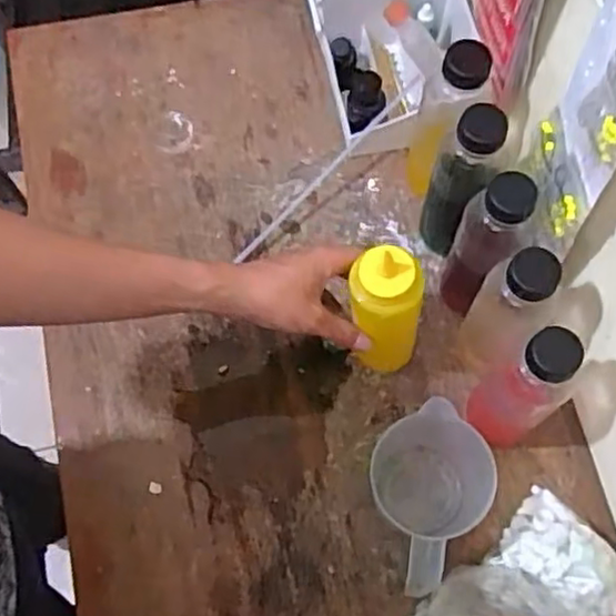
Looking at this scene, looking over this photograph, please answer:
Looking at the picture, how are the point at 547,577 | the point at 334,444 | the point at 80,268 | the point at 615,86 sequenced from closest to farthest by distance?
1. the point at 615,86
2. the point at 80,268
3. the point at 547,577
4. the point at 334,444

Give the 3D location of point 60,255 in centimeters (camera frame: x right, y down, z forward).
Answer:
(-16.7, -3.4, 50.7)

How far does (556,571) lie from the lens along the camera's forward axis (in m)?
0.607

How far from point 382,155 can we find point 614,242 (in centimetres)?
31.7

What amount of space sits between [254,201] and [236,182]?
3.2 centimetres

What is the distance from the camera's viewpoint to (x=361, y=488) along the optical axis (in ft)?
2.216

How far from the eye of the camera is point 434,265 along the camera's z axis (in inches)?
30.07

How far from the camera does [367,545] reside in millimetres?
655

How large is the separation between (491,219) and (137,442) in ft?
1.272

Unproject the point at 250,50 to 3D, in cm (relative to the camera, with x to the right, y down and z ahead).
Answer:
(-6.6, -29.6, 87.5)

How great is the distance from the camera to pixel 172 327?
0.747 meters

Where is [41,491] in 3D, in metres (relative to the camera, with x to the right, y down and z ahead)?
(-0.264, 0.182, 0.724)

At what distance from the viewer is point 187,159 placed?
0.823 meters

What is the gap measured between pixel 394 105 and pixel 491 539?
457mm

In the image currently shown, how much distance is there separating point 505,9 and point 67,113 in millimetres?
476

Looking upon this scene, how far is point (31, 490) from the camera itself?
28.39 inches

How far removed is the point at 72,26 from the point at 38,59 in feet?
0.194

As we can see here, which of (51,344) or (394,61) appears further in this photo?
(394,61)

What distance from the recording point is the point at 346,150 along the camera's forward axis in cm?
79.2

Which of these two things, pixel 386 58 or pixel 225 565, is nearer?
pixel 225 565

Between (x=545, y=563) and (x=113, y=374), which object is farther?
(x=113, y=374)

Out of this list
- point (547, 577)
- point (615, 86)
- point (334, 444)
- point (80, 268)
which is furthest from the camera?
point (334, 444)

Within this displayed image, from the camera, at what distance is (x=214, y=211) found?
2.612 ft
